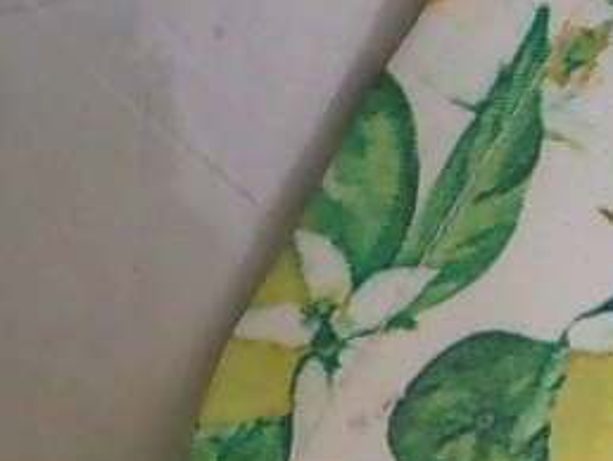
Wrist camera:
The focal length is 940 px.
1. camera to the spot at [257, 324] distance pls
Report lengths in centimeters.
8.5 centimeters.
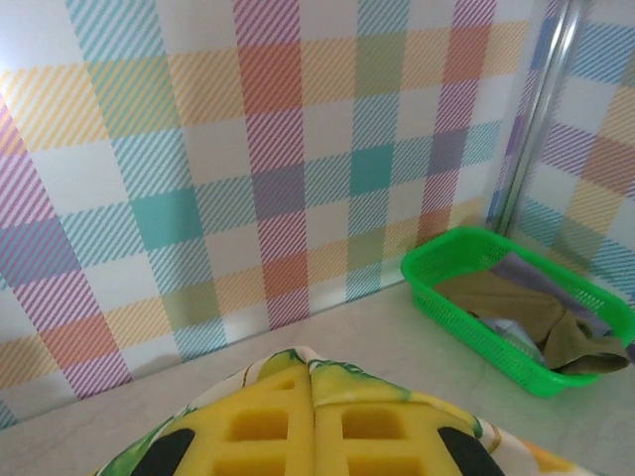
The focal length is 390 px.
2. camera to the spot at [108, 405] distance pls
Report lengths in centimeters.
64.8 centimeters.
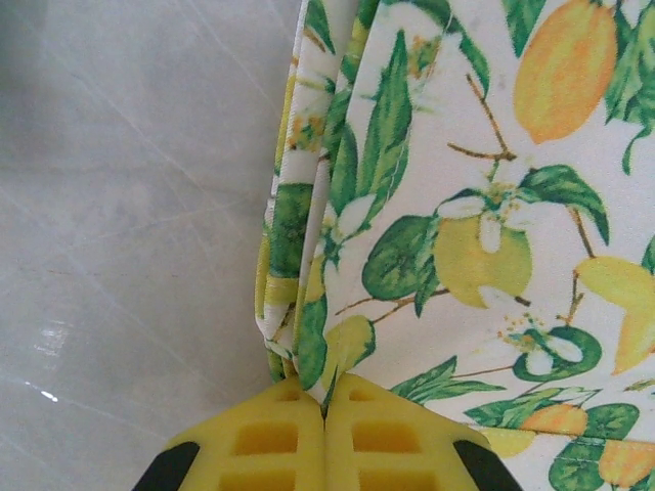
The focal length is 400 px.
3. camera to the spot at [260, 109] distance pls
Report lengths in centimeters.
7.2 centimeters.
